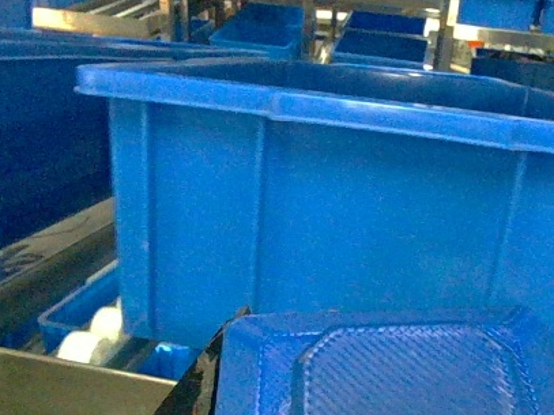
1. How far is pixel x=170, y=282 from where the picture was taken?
33.6 centimeters
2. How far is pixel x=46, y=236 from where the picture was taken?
50.5 centimeters
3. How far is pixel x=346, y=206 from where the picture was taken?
29.0 centimeters
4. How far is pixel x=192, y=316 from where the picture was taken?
34.2 centimeters
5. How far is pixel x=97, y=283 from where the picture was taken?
48.8 centimeters
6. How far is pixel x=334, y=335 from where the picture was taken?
7.1 centimeters
